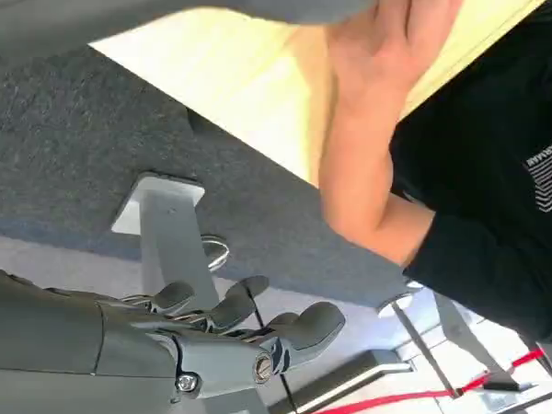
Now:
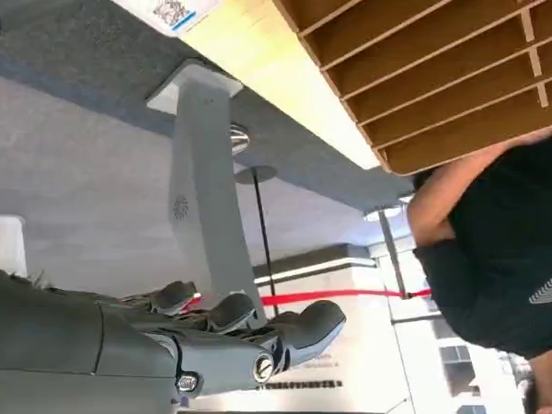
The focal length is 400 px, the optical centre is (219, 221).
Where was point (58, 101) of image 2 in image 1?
[19, 243]
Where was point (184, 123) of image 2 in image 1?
[148, 237]
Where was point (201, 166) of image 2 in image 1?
[171, 273]
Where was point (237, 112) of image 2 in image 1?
[208, 221]
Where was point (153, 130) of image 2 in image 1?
[125, 257]
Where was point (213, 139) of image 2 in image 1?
[184, 248]
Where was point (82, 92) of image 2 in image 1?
[42, 228]
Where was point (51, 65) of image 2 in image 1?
[5, 205]
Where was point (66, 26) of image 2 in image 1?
[12, 161]
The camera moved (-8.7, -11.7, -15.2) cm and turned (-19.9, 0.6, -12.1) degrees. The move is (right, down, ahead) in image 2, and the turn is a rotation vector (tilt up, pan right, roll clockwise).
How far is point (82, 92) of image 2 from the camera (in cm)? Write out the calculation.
In image 1: (42, 228)
Lens distortion: small
Corrected for the turn = (42, 228) rotated by (19.9, -0.6, 12.1) degrees = (42, 43)
Disparity in y = 43 - 92 = -49 px
Pixels from centre = 43 - 221 = -178 px
Depth = (focal length * move down - pixels from centre * move ahead) / disparity = (400 * (-11.7) - (-178) * (-15.2)) / (-49) = (-4680 - 2705.6) / (-49) = -7385.6 / (-49) = 150.7 cm
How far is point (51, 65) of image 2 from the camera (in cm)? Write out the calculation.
In image 1: (5, 205)
Lens distortion: small
Corrected for the turn = (5, 205) rotated by (19.9, -0.6, 12.1) degrees = (2, 6)
Disparity in y = 6 - 65 = -59 px
Pixels from centre = 6 - 221 = -215 px
Depth = (focal length * move down - pixels from centre * move ahead) / disparity = (400 * (-11.7) - (-215) * (-15.2)) / (-59) = (-4680 - 3268) / (-59) = -7948 / (-59) = 134.7 cm
